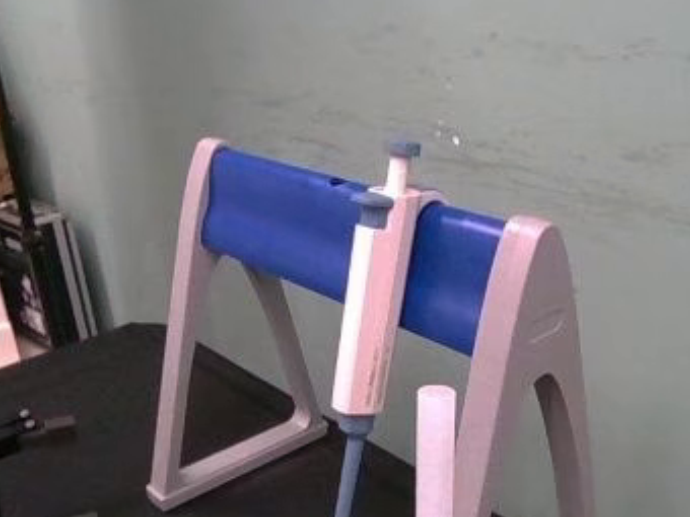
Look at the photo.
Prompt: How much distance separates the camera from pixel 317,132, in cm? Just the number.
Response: 104.6

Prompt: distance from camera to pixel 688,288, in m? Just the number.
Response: 0.708

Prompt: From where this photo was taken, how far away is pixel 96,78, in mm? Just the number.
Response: 1479

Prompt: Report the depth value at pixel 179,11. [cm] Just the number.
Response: 121.1

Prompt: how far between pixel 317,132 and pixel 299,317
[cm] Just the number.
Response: 28.7

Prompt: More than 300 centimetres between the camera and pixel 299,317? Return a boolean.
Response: false

